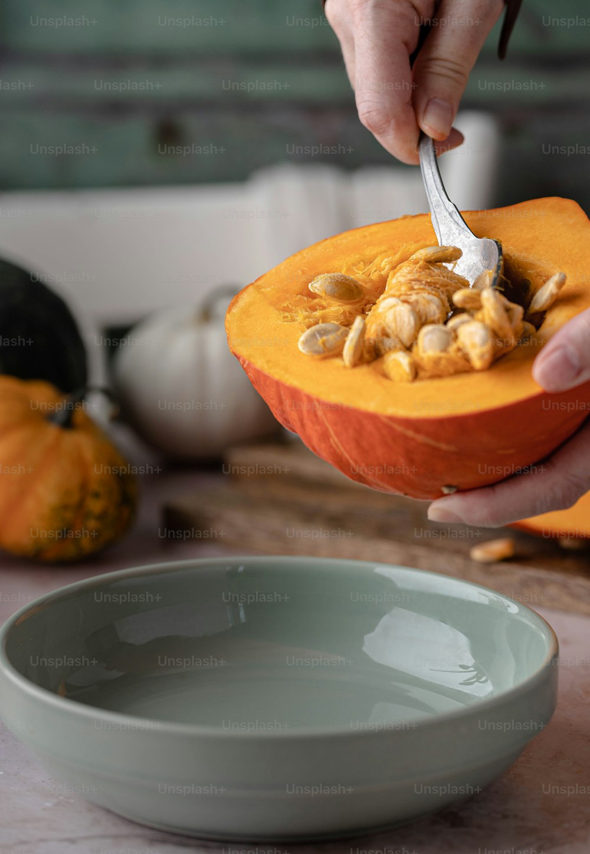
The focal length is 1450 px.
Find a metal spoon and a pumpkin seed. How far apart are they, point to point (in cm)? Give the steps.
Metal spoon: pixel (456, 224), depth: about 65.5 cm
Pumpkin seed: pixel (336, 287), depth: about 64.1 cm
Offset across the image: about 6.2 cm
Depth offset = 65.5 - 64.1 = 1.4 cm
Total distance = sqrt(offset across the image^2 + depth offset^2) = sqrt(6.2^2 + 1.4^2) = 6.4 cm
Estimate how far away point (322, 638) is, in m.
0.67
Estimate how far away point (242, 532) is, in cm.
92.6
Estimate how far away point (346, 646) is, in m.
0.66
